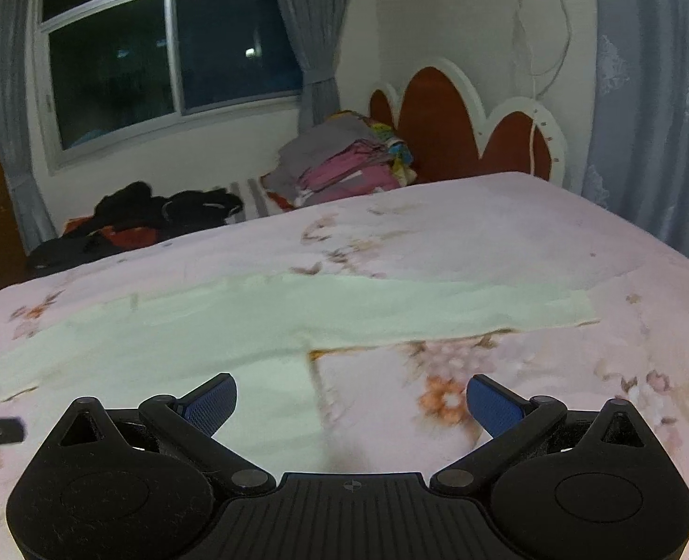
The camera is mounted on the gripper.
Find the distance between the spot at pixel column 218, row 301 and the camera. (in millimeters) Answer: Roughly 465 mm
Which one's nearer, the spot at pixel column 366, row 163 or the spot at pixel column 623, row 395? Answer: The spot at pixel column 623, row 395
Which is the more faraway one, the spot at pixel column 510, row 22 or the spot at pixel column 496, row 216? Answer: The spot at pixel column 510, row 22
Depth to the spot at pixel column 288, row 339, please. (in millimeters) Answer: Roughly 391 mm
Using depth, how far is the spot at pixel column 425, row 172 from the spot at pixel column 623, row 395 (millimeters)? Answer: Roughly 1454 mm
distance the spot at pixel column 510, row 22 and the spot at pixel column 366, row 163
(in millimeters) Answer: Roughly 875 mm
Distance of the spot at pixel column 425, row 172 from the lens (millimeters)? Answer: Roughly 1576 mm
